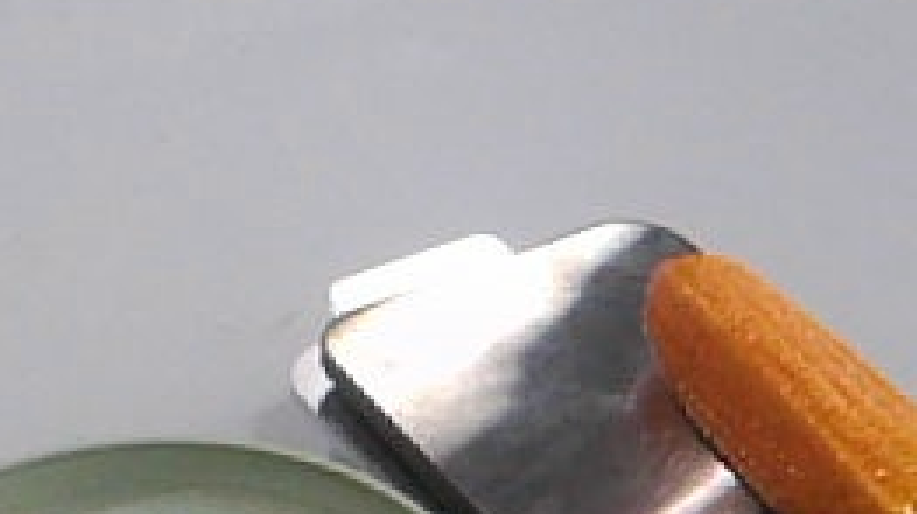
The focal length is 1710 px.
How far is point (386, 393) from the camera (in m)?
0.503
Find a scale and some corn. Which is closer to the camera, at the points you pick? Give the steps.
Scale: at (495, 379), depth ≈ 50.8 cm
Corn: at (827, 442), depth ≈ 43.9 cm
Compare the depths: 43.9 < 50.8
Closer: corn
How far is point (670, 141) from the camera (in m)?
0.696
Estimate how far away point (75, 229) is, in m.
0.640
